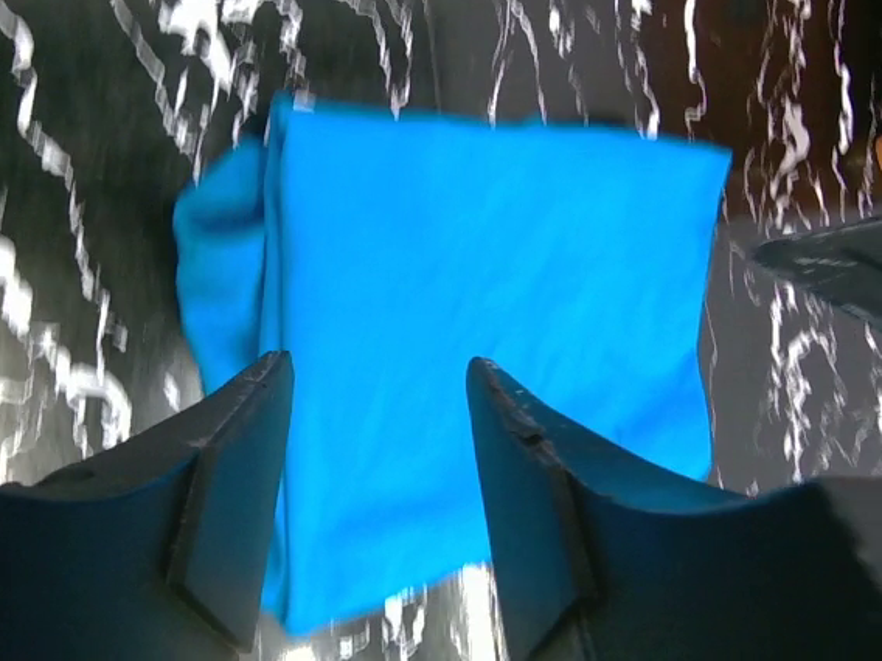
- end effector tip to the blue cloth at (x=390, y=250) distance: 4 inches
